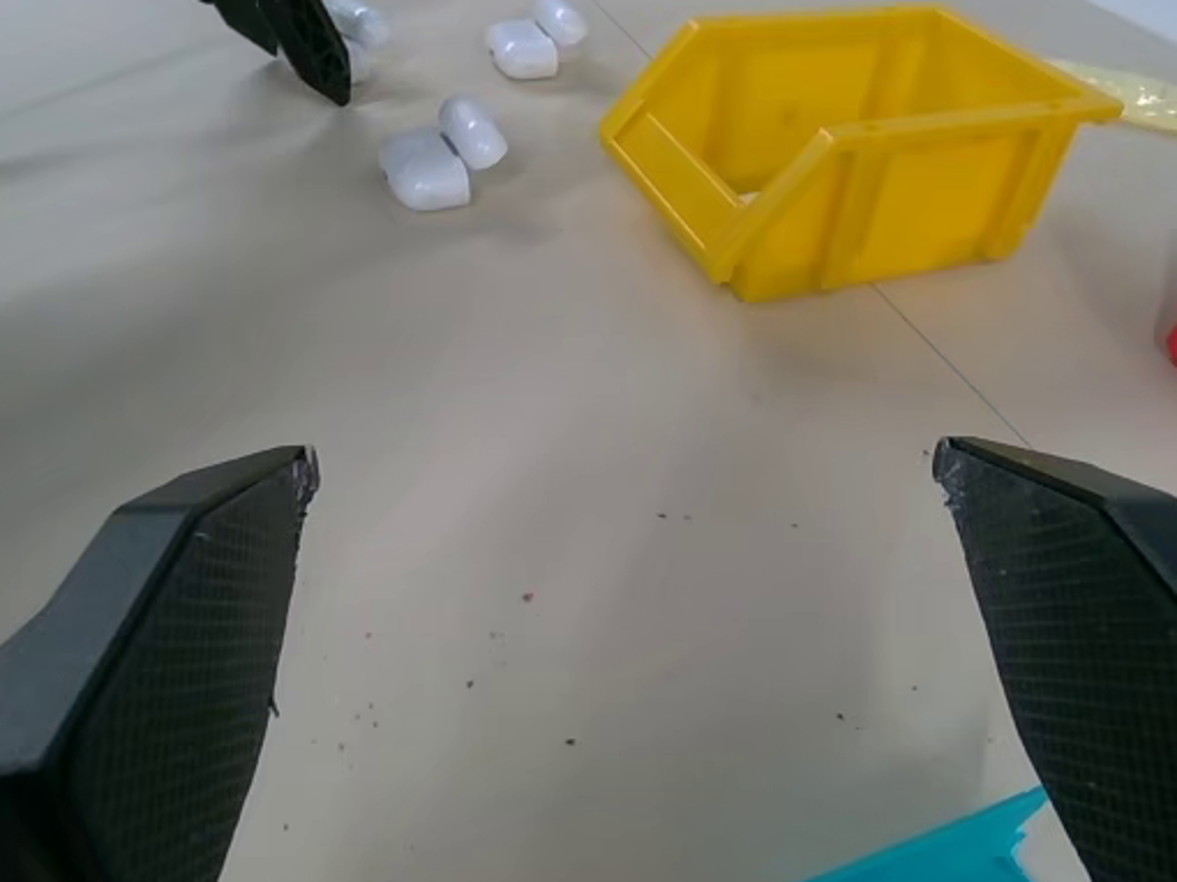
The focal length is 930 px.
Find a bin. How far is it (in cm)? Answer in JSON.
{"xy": [855, 137], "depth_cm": 33.7}
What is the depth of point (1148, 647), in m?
0.068
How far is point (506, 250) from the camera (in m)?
0.406
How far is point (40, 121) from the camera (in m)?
0.462
